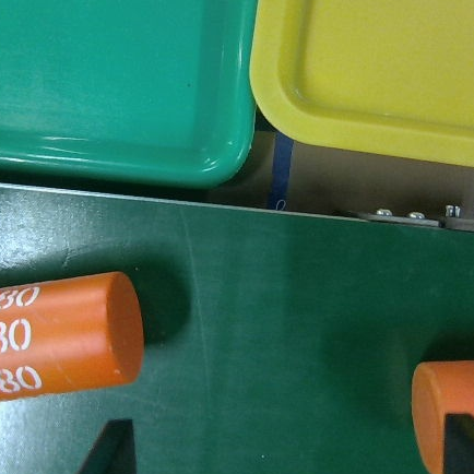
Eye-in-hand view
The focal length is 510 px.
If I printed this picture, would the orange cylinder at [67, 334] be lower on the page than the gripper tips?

no

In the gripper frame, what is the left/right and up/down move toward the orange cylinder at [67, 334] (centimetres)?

left by 8.0; up by 2.0

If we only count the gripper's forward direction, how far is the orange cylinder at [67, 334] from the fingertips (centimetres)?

3.3

